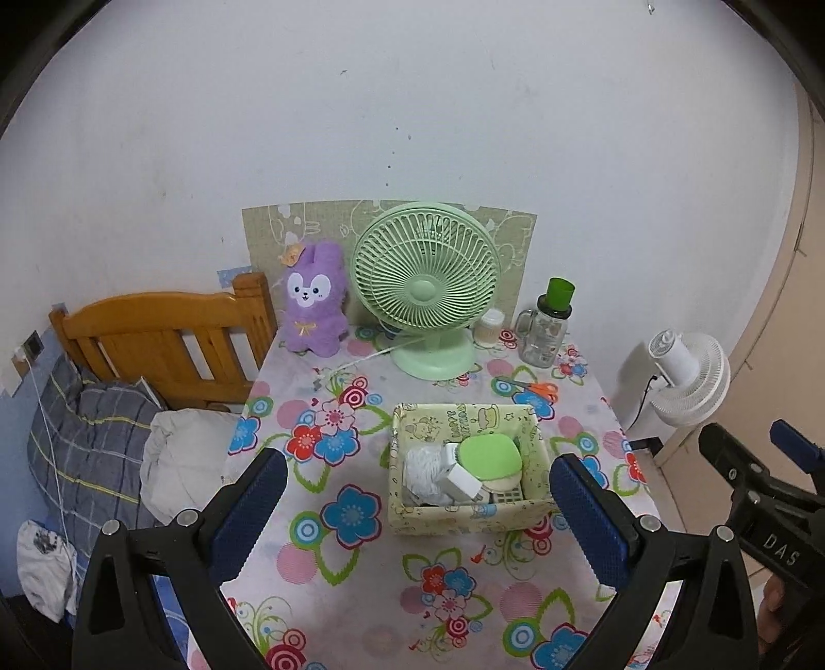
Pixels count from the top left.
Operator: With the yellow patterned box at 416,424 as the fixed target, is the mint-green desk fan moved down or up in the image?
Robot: Down.
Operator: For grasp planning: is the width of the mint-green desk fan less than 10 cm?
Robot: No.
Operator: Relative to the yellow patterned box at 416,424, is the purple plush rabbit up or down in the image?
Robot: Up.
